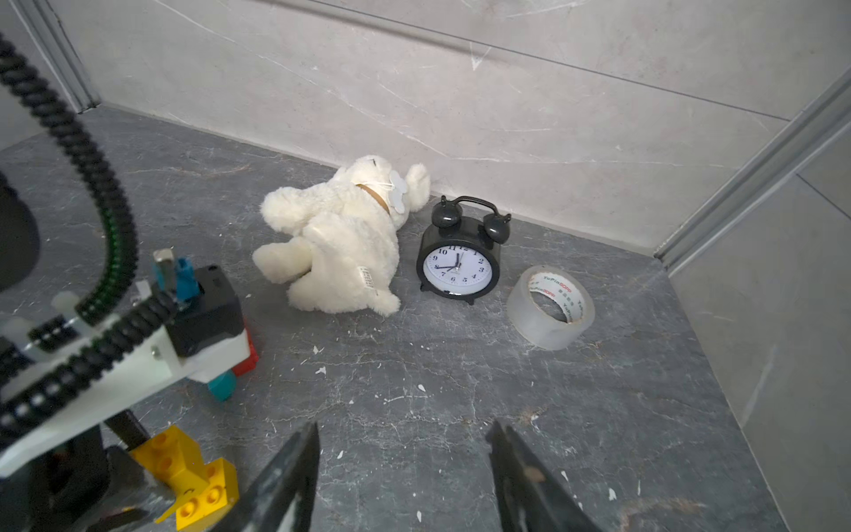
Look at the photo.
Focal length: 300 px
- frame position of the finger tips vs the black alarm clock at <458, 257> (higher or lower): Lower.
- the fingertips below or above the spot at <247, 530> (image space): Above.
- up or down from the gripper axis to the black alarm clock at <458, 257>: Down.
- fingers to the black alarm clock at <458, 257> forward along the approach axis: 25.5 centimeters.
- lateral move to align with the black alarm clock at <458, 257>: 5.5 centimeters right.
